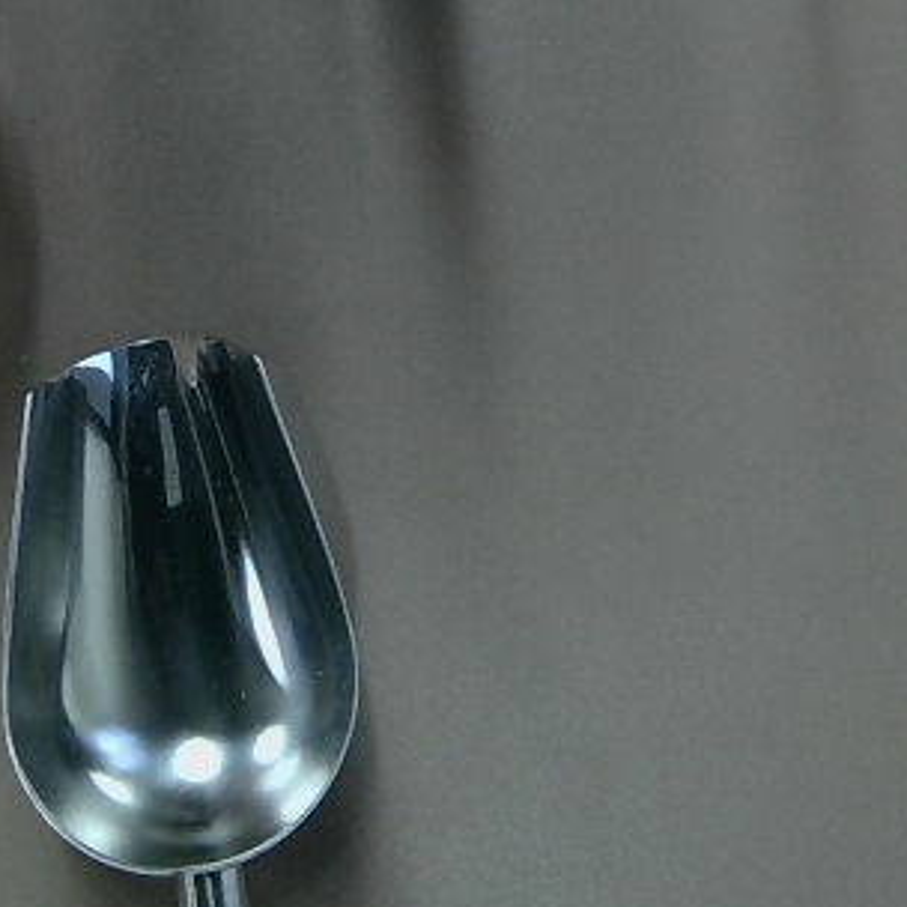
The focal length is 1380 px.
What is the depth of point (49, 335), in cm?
42.0
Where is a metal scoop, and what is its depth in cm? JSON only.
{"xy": [180, 645], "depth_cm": 38.4}
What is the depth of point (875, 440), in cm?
39.4
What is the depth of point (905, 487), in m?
0.393
